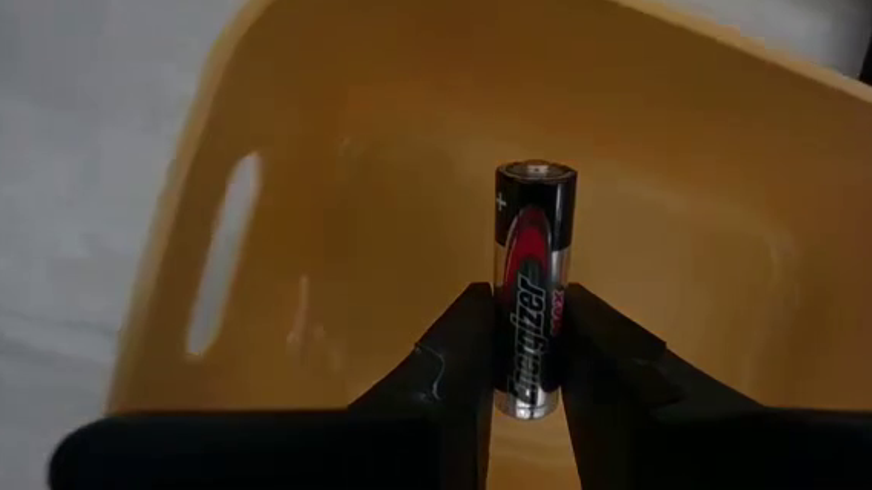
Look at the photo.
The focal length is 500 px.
Estimate the physical length of the small battery from the picture.
48 millimeters

what is distance of the small battery to the camera
83 millimeters

width of the small battery?
12 millimeters

